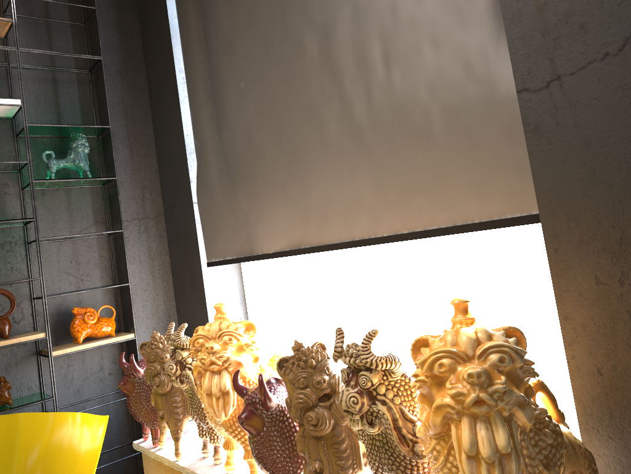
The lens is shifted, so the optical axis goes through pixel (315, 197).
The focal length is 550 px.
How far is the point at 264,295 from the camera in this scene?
4123 millimetres

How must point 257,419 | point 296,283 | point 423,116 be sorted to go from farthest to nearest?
point 296,283 > point 423,116 > point 257,419

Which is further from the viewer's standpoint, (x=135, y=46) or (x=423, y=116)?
(x=135, y=46)

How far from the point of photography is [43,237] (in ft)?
10.3

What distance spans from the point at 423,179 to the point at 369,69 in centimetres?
51

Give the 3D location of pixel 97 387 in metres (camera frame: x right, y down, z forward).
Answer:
(-1.38, 1.20, 3.45)

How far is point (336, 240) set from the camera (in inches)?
94.4

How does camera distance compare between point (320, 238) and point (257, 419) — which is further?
point (320, 238)

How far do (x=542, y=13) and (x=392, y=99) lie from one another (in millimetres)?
751

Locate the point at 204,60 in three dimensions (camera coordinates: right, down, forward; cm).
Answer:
(-66, -81, 321)

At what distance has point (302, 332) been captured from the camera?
430cm

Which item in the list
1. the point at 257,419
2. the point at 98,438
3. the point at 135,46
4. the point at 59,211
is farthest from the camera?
the point at 135,46

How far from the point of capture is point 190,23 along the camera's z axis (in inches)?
129

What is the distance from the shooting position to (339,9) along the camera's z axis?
2.30 metres

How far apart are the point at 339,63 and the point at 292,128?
16.4 inches

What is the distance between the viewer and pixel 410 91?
2026 mm

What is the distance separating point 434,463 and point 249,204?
186cm

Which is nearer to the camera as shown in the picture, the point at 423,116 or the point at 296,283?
the point at 423,116

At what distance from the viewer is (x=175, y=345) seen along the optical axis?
2.20 m

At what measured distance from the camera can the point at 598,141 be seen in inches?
52.0

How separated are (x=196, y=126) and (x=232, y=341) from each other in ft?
5.72

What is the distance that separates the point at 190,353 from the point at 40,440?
24.2 inches

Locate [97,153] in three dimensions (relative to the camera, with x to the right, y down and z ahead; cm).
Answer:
(-147, -30, 369)
